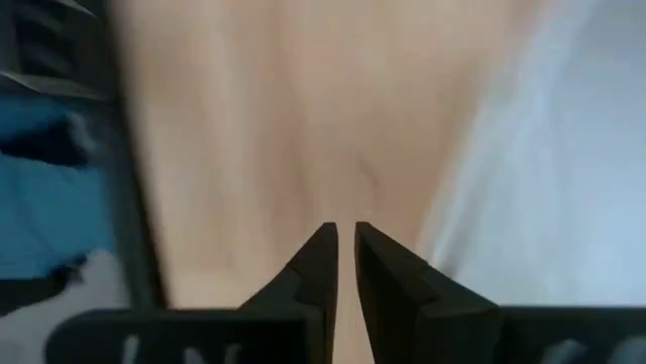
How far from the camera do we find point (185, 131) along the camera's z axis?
6.92 inches

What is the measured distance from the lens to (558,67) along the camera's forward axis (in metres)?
0.14

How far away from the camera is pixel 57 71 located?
0.15 m

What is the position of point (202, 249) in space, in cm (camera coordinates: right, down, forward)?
(-6.8, 3.7, 18.4)

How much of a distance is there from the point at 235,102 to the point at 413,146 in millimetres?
92

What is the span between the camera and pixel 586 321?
0.04m

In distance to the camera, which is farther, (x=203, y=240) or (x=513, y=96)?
(x=203, y=240)

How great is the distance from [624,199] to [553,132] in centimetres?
4.1

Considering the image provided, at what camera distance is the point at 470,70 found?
14.4 cm

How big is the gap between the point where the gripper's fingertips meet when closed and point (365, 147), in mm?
61

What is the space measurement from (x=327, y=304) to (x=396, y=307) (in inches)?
0.83

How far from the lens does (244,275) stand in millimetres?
181

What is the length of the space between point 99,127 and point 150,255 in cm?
7.7

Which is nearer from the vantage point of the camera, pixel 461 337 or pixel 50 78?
pixel 461 337

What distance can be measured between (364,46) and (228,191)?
0.10 m

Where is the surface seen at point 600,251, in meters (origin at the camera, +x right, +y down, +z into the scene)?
(0.123, 0.030, 0.144)

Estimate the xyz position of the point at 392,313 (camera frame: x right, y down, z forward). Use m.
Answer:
(0.016, 0.031, 0.077)

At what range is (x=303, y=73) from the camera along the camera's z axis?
0.16 metres

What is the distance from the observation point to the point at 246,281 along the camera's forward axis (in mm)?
181

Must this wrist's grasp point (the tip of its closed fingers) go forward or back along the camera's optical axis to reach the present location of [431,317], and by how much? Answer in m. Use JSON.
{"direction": "back", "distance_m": 0.052}

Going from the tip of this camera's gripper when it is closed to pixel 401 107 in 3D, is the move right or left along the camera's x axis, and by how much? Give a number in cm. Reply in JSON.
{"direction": "right", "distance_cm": 2.6}

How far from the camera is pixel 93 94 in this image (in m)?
0.17

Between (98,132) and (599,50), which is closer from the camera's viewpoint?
(599,50)

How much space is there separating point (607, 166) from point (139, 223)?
0.23m

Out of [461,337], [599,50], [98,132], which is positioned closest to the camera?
[461,337]

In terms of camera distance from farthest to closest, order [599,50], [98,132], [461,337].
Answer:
[98,132] → [599,50] → [461,337]

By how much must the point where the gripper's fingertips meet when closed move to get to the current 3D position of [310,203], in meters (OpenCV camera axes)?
(-0.017, -0.008, 0.058)
